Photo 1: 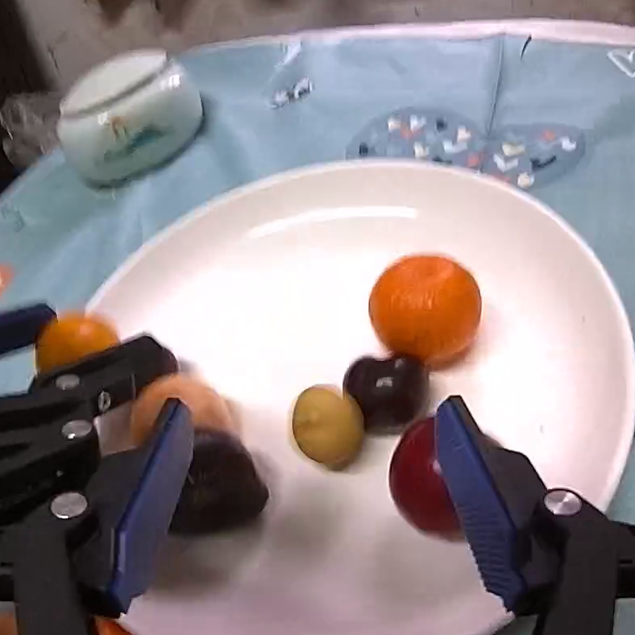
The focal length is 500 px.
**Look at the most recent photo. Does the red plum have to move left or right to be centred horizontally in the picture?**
Left

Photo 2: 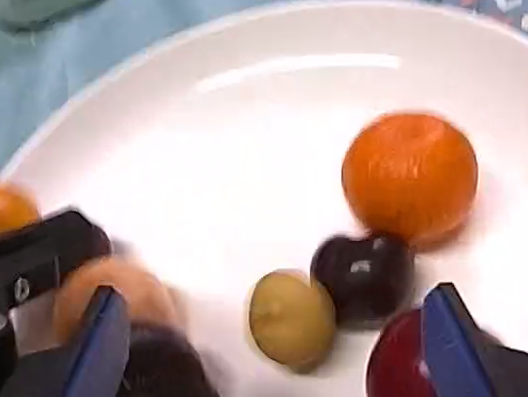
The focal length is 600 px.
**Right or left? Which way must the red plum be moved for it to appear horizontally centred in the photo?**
Left

